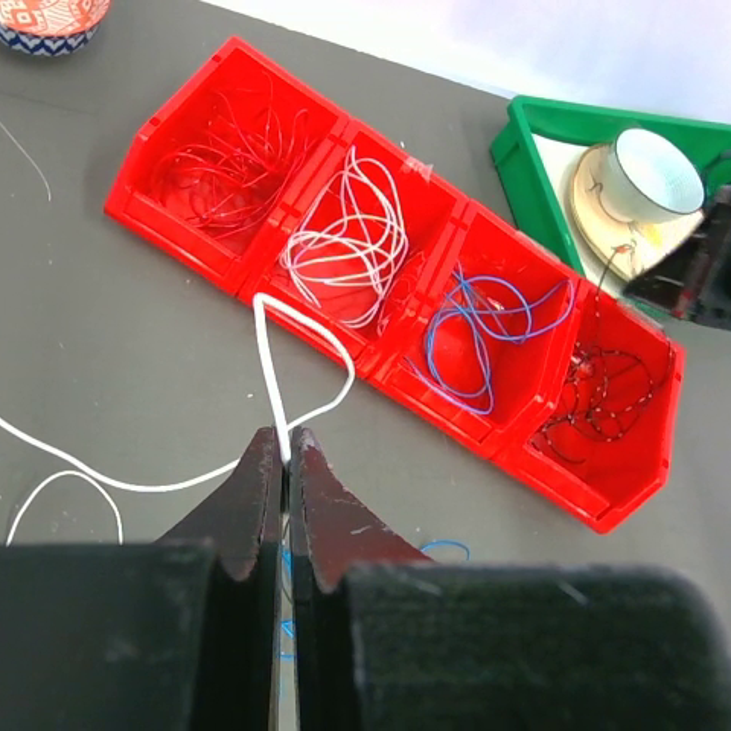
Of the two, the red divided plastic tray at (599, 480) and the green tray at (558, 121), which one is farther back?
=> the green tray
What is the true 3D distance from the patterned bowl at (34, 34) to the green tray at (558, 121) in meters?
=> 0.531 metres
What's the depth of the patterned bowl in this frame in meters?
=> 0.455 metres
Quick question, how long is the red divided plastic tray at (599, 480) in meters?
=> 0.475 metres
